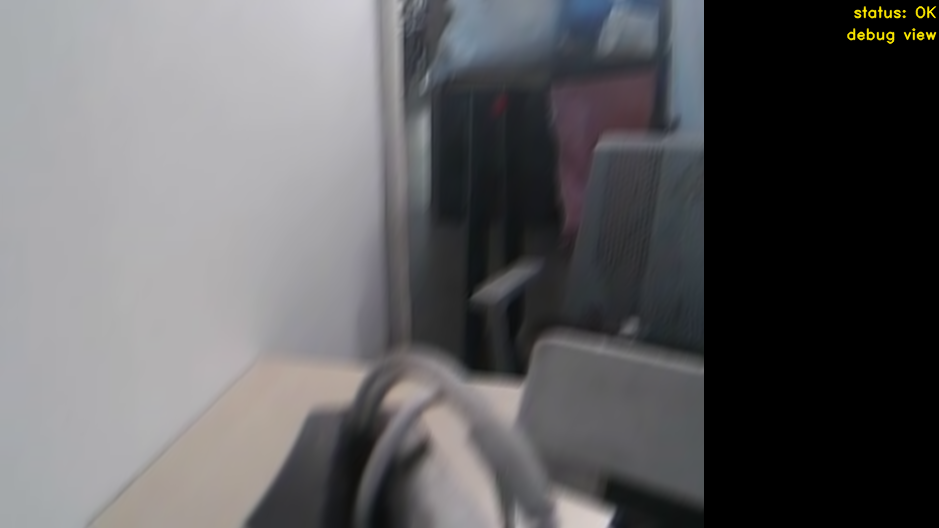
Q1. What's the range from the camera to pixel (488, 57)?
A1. 3.36 meters

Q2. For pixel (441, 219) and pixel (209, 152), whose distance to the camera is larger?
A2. pixel (441, 219)

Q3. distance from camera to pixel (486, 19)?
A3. 3.34 meters

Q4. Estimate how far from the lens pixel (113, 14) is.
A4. 0.65 meters

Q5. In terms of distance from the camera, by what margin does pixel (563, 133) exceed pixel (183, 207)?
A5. 2.33 meters

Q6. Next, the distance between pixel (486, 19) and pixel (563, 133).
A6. 0.60 meters

